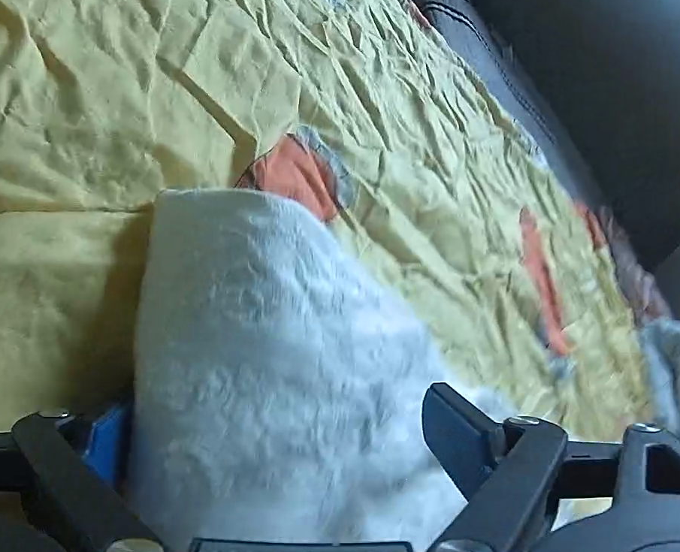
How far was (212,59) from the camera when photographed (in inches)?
8.93

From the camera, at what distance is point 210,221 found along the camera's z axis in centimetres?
14.4

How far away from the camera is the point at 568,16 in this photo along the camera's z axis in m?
1.26

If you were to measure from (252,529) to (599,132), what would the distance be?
1738mm

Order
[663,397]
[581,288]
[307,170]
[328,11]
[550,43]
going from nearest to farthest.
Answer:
[307,170] < [328,11] < [581,288] < [663,397] < [550,43]

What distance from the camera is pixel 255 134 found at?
9.10 inches

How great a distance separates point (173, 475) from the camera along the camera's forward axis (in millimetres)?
112

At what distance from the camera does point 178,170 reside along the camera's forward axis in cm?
18.6

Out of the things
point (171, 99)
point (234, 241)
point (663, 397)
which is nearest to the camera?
point (234, 241)

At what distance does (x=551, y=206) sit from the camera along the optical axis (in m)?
0.71

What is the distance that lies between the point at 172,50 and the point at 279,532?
18.2 cm

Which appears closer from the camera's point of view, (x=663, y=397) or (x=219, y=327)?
(x=219, y=327)

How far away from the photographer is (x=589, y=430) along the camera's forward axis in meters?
0.49

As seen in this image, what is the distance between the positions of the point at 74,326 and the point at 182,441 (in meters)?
0.04

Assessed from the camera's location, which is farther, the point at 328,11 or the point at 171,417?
the point at 328,11

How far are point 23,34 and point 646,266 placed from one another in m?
2.45

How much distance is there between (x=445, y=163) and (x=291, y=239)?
0.28m

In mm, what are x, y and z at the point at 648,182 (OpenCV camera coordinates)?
(1091, -319, 1753)

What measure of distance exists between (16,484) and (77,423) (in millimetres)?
17

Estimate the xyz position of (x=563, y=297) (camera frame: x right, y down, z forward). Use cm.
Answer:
(24.2, 2.4, 57.7)

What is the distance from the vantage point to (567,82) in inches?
56.05

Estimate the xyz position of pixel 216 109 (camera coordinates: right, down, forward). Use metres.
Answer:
(-0.050, -0.067, 0.216)

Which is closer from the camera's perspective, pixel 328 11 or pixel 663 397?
pixel 328 11
